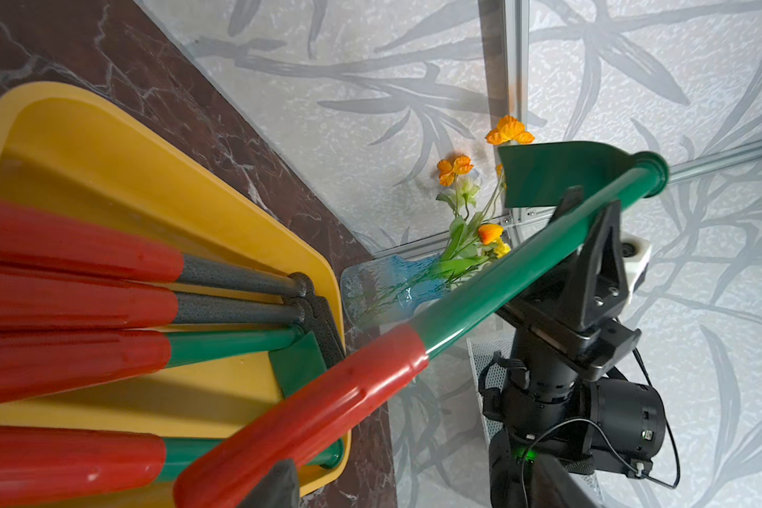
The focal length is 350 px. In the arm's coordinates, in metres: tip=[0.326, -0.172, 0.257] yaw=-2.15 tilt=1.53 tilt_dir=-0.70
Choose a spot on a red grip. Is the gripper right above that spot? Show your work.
Red grip: pixel (17, 243)
Going straight down, the gripper lands: left of the image
Gap right in the image ~ -0.078 m, after correcting for the viewing angle (in raw pixels, the point is right of the landing spot)
Gap up in the image ~ 0.076 m
Image right, in the arm's axes = (cos(yaw), sin(yaw)) = (cos(-2.15), sin(-2.15)) = (-0.547, -0.837)
Image up, in the arm's axes = (-sin(yaw), cos(yaw)) = (0.837, -0.547)
Move = gap right * image right + gap up * image up = -0.078 * (-0.547, -0.837) + 0.076 * (0.837, -0.547) = (0.106, 0.024) m
Target = tip + move = (0.326, -0.172) + (0.106, 0.024) = (0.432, -0.148) m
Distance to move = sqrt(0.106**2 + 0.024**2) = 0.109 m
Lined up (within 0.02 m)? 0.109 >= 0.02, so no
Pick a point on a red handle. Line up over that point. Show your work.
Red handle: pixel (17, 453)
Going straight down, the gripper lands: left of the image
Gap right in the image ~ -0.021 m, after correcting for the viewing angle (in raw pixels, the point is right of the landing spot)
Gap up in the image ~ 0.023 m
Image right, in the arm's axes = (cos(yaw), sin(yaw)) = (cos(-2.15), sin(-2.15)) = (-0.547, -0.837)
Image up, in the arm's axes = (-sin(yaw), cos(yaw)) = (0.837, -0.547)
Move = gap right * image right + gap up * image up = -0.021 * (-0.547, -0.837) + 0.023 * (0.837, -0.547) = (0.031, 0.005) m
Target = tip + move = (0.326, -0.172) + (0.031, 0.005) = (0.357, -0.167) m
Distance to move = sqrt(0.031**2 + 0.005**2) = 0.031 m
Lined up before moving (within 0.02 m)? 0.031 >= 0.02, so no
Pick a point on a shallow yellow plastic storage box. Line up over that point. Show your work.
Shallow yellow plastic storage box: pixel (62, 154)
Going straight down, the gripper lands: left of the image
Gap right in the image ~ -0.104 m, after correcting for the viewing angle (in raw pixels, the point is right of the landing spot)
Gap up in the image ~ 0.188 m
Image right, in the arm's axes = (cos(yaw), sin(yaw)) = (cos(-2.15), sin(-2.15)) = (-0.547, -0.837)
Image up, in the arm's axes = (-sin(yaw), cos(yaw)) = (0.837, -0.547)
Move = gap right * image right + gap up * image up = -0.104 * (-0.547, -0.837) + 0.188 * (0.837, -0.547) = (0.214, -0.016) m
Target = tip + move = (0.326, -0.172) + (0.214, -0.016) = (0.540, -0.188) m
Distance to move = sqrt(0.214**2 + (-0.016)**2) = 0.215 m
Lined up before moving (within 0.02 m)? 0.215 >= 0.02, so no
